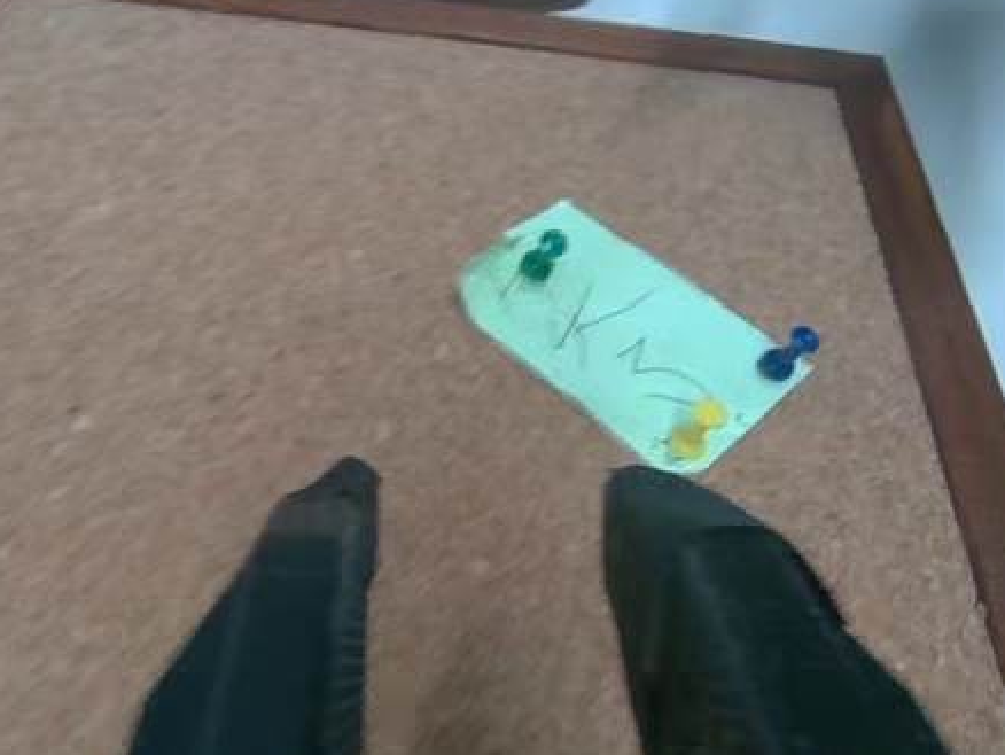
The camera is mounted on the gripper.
Assuming the axes x right, y up, z backward, what is the location of the green note in inches relative to the camera? 1.9, 0.7, -8.1
